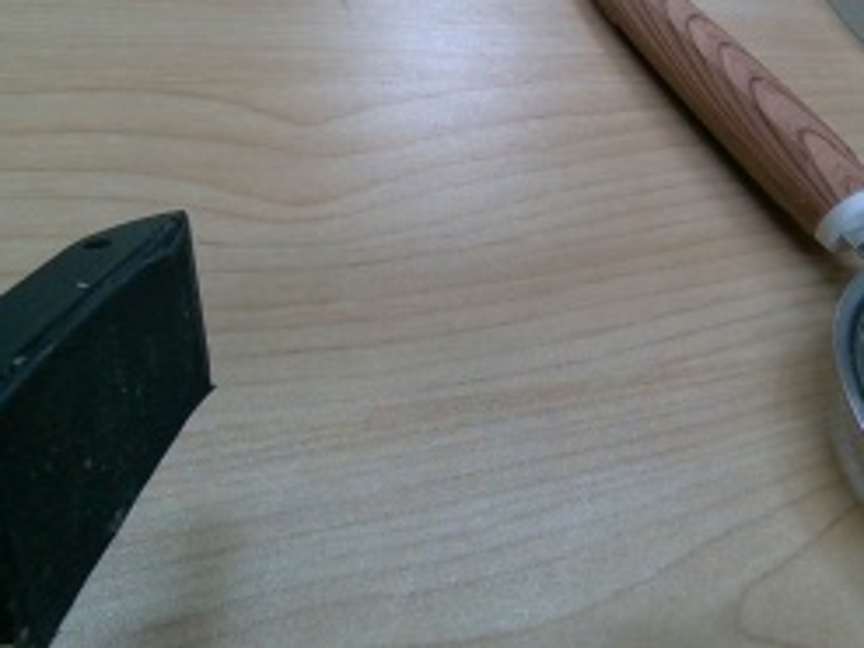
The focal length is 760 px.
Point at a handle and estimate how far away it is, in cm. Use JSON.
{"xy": [781, 141], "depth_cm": 17.4}
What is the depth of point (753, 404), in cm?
14.2
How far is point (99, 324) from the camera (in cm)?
6.7
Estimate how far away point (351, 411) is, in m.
0.126
